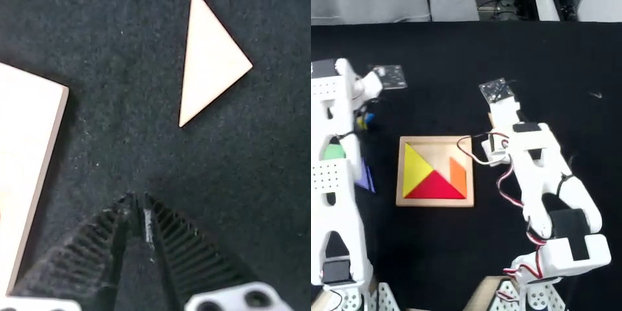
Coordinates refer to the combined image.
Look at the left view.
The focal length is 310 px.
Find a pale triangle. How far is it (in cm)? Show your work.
Pixel: (210, 62)
Endpoints: (184, 63), (251, 69)
Apparent size = sqrt((251 - 184)**2 + (69 - 63)**2) = 67 px
True size ~ 2.5 cm
Distance from the camera = focal length * true size / apparent size = 310 * 2.5 / 67 = 11.6 cm
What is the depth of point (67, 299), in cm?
7.7
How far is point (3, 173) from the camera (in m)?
0.127
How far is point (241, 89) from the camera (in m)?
0.124
